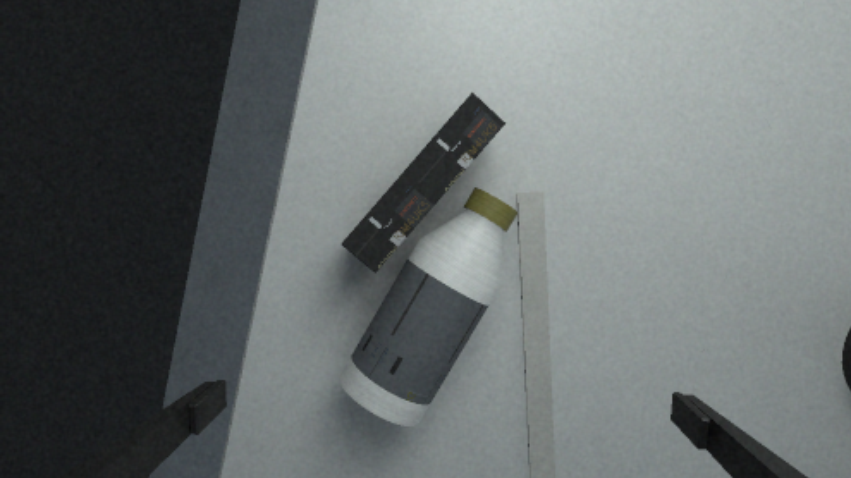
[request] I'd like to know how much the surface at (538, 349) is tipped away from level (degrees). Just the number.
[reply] 0
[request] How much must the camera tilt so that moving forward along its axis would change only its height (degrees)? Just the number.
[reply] 5
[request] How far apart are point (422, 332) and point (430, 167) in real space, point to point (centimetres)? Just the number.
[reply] 9
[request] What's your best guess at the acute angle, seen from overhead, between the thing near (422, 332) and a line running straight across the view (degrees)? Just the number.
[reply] 60
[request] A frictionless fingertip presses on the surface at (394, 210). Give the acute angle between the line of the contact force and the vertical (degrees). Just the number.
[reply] 0
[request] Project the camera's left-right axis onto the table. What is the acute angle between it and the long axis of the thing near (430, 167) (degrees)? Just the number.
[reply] 49
